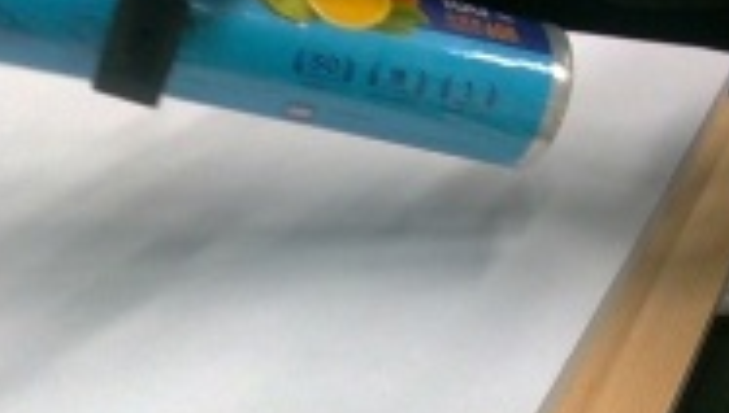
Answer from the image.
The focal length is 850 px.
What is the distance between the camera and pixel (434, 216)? 402 mm
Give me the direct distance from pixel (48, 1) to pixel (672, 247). 274 mm
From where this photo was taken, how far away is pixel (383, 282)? 358 mm
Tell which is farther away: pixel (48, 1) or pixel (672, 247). Pixel (672, 247)
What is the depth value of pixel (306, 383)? 306 mm
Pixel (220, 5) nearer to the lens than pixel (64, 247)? Yep
